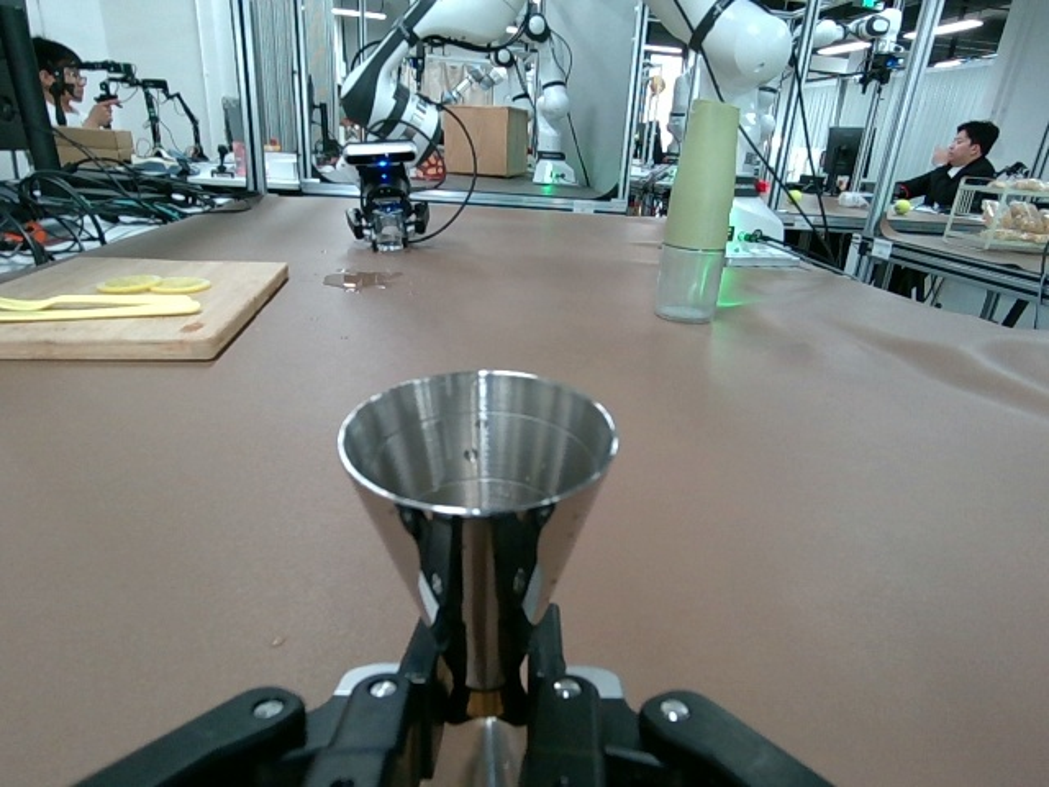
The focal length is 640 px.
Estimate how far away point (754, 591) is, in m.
0.28
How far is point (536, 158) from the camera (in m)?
3.06
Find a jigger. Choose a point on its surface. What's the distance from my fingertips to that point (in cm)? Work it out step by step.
Where the fingertips would meet: pixel (490, 640), depth: about 16.4 cm
Jigger: pixel (476, 468), depth: about 13.9 cm
Ahead = object depth - fingertip depth = 13.9 - 16.4 = -2.5 cm
Right of the fingertips: about -0.1 cm
Down from the fingertips: about -4.7 cm
Total distance = sqrt(ahead^2 + right^2 + down^2) = sqrt((-2.5)^2 + (-0.1)^2 + (-4.7)^2) = 5.3 cm
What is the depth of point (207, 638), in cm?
23.1
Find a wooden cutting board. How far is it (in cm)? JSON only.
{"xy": [241, 286], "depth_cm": 67.4}
